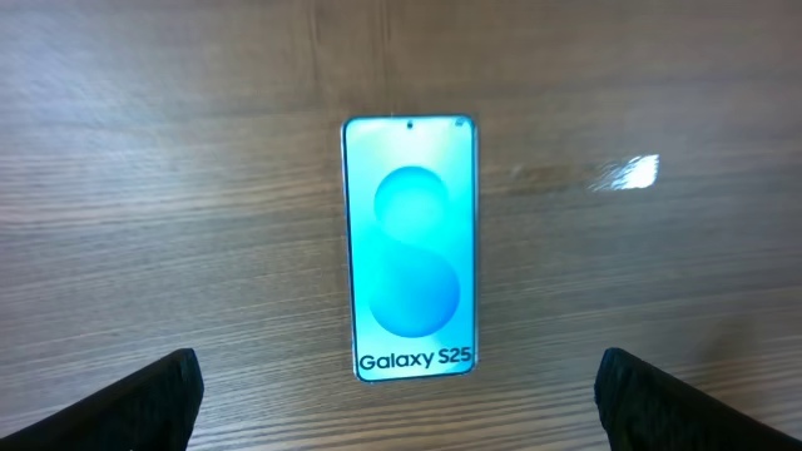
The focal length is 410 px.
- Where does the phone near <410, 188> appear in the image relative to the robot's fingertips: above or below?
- Above
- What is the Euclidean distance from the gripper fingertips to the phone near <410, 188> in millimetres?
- Approx. 127 mm
